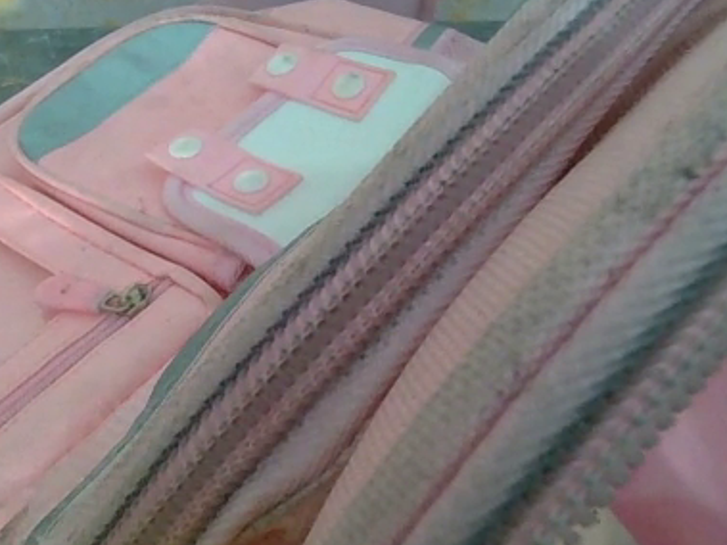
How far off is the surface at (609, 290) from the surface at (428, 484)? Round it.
2 cm.
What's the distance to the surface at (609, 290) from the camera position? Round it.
6 cm.
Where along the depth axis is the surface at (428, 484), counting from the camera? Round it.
6 cm.
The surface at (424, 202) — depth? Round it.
7 cm.
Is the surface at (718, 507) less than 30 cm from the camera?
Yes.
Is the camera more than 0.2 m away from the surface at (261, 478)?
No.
